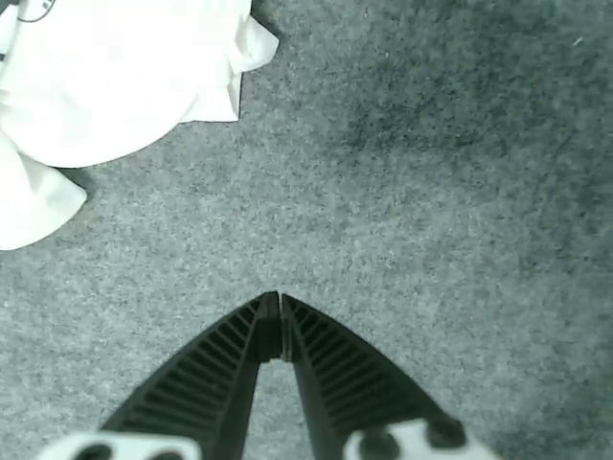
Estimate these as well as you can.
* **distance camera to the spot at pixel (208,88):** 162 mm
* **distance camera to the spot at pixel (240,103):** 176 mm
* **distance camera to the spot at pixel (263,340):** 123 mm
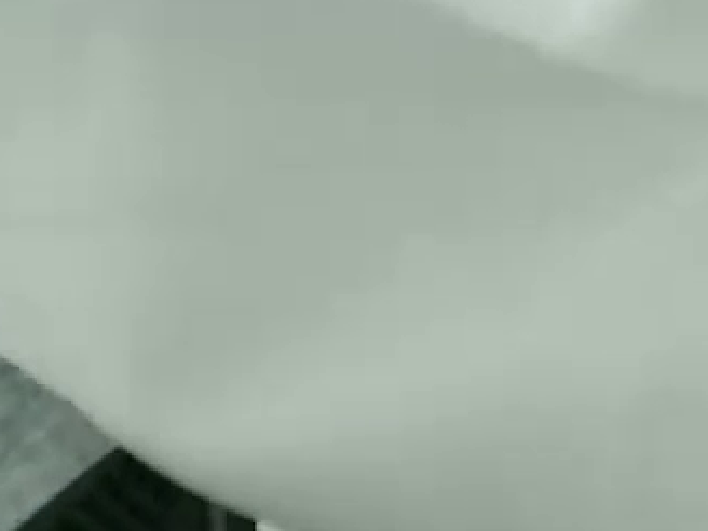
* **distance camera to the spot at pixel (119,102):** 135 mm
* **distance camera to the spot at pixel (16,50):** 132 mm
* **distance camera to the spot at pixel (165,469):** 132 mm
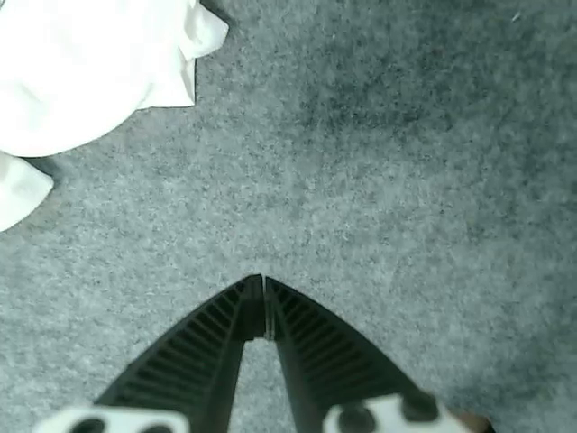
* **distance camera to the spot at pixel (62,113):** 162 mm
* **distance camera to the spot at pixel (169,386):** 87 mm
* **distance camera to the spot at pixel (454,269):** 203 mm
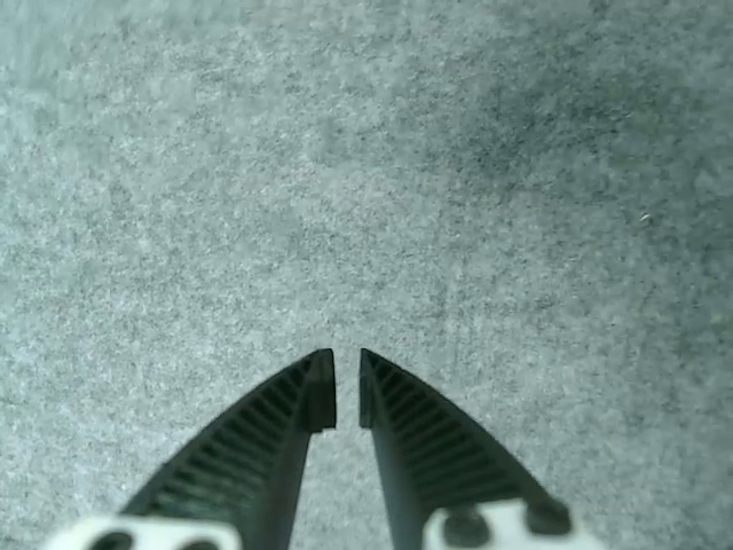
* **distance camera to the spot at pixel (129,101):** 229 mm
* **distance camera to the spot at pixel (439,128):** 213 mm
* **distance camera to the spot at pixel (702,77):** 197 mm
